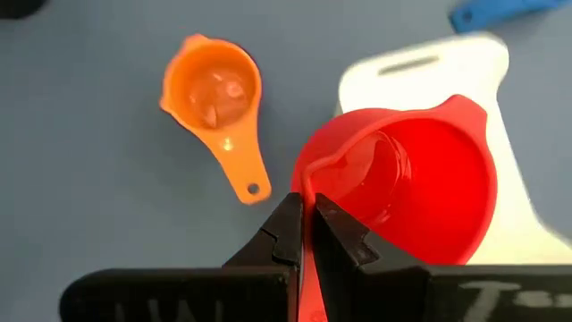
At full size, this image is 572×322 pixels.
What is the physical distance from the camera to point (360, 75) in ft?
0.734

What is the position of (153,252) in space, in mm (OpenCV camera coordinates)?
(-124, 87, 284)

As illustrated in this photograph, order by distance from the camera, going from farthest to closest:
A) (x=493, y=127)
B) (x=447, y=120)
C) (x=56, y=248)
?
(x=56, y=248), (x=493, y=127), (x=447, y=120)

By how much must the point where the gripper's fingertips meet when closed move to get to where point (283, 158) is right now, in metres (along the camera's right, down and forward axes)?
(-0.007, -0.023, 0.185)

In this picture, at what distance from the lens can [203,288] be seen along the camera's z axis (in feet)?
0.117

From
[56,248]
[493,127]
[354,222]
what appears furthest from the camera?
[56,248]

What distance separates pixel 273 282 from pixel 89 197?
0.317m

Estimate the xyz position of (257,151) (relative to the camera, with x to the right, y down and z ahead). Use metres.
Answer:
(-0.018, -0.009, 0.230)

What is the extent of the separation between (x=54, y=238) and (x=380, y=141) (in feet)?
1.038

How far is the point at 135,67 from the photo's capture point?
303mm

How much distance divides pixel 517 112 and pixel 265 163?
267 mm

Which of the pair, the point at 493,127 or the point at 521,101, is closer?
the point at 493,127

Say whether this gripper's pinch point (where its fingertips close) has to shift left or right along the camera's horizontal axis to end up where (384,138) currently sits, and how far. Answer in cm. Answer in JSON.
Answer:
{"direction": "right", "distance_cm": 4.3}

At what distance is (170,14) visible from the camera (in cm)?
30.9

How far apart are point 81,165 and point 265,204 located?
19.0cm

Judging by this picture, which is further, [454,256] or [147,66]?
[147,66]

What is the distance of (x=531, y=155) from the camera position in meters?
0.297

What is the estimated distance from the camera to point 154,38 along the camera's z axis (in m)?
0.306

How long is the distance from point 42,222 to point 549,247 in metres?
0.444

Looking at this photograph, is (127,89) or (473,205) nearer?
(473,205)

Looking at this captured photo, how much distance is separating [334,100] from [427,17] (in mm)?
138

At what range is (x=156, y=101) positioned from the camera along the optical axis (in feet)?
0.982

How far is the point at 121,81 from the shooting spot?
30.1cm

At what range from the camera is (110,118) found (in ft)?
0.975

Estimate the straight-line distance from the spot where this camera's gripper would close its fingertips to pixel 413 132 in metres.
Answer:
0.068

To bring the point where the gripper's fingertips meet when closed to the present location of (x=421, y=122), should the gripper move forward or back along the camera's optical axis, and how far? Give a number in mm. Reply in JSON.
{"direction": "forward", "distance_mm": 20}

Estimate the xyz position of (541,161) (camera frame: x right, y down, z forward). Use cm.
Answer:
(26.8, -0.2, 29.6)
